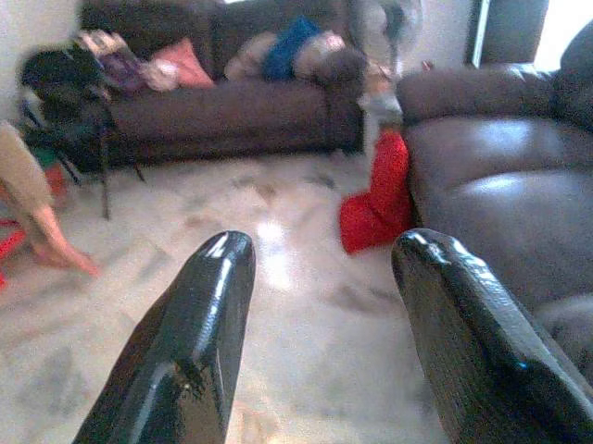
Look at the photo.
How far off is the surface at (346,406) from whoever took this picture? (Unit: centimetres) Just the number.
89.1
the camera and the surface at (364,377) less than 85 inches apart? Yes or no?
Yes
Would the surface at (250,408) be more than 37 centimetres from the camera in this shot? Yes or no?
Yes
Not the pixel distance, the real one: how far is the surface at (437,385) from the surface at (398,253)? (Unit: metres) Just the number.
0.035
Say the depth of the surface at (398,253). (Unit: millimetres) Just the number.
101
